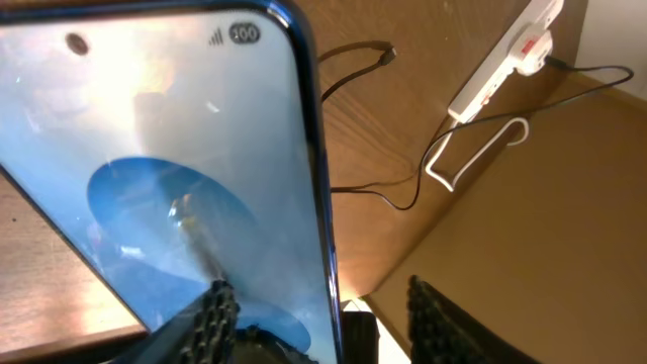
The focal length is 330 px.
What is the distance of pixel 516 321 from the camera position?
2.558 ft

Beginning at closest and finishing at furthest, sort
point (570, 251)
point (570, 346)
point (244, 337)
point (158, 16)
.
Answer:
point (158, 16), point (244, 337), point (570, 346), point (570, 251)

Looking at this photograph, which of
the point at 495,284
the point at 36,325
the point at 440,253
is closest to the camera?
the point at 36,325

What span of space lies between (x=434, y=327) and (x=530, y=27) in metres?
0.510

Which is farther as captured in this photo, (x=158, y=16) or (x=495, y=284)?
(x=495, y=284)

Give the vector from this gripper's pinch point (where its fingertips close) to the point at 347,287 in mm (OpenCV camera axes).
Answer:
(55, 214, 682)

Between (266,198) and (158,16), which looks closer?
(158,16)

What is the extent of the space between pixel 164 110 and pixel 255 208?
2.7cm

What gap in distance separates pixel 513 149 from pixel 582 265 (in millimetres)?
321

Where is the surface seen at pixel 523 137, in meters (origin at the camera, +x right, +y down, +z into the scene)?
(0.528, -0.122, 0.865)

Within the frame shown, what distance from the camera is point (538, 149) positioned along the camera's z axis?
84.4 cm

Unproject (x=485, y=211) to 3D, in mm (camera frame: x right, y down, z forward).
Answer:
(438, 78, 887)

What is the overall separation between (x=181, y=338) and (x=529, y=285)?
36.04 inches

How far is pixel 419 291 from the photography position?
0.290ft

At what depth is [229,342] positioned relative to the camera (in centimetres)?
9.1

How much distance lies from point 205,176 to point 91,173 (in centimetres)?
2.7

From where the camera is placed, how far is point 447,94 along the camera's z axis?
0.473 metres

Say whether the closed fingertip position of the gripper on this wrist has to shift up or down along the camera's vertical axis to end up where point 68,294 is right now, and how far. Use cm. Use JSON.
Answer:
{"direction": "down", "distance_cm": 6.0}

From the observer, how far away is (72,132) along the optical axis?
65 mm

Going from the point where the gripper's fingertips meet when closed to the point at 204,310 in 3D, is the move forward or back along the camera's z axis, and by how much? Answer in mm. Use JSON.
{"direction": "back", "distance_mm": 22}

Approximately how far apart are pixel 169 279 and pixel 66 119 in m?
0.055

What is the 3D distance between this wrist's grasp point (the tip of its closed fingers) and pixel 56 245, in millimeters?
243

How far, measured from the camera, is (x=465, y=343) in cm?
6.2

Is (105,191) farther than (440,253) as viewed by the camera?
No

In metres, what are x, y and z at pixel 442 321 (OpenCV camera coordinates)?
(0.026, 0.030, 0.072)

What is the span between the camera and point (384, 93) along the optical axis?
37.4 cm

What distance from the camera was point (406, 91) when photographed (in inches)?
15.75
